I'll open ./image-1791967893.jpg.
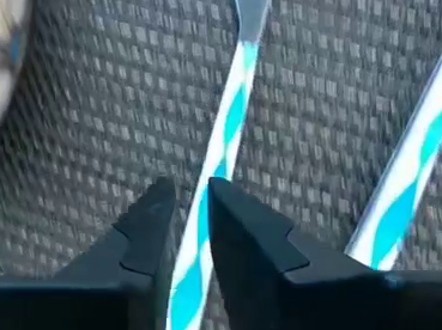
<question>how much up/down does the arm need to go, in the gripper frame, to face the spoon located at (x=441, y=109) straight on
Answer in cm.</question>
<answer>Up 1.9 centimetres.</answer>
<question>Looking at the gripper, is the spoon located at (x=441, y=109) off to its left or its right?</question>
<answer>Right.</answer>
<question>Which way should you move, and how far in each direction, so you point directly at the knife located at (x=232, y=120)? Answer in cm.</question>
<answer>Right 1.3 centimetres, up 1.2 centimetres.</answer>
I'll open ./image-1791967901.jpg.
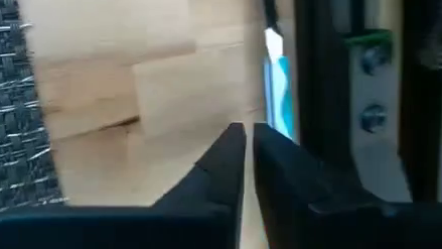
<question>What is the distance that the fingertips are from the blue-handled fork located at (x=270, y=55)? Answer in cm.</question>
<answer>About 3.0 centimetres.</answer>
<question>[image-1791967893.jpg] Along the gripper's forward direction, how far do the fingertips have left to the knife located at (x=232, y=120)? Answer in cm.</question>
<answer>About 3.2 centimetres.</answer>
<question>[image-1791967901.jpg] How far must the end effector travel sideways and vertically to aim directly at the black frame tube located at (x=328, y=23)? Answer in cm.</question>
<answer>Right 2.1 centimetres, up 3.8 centimetres.</answer>
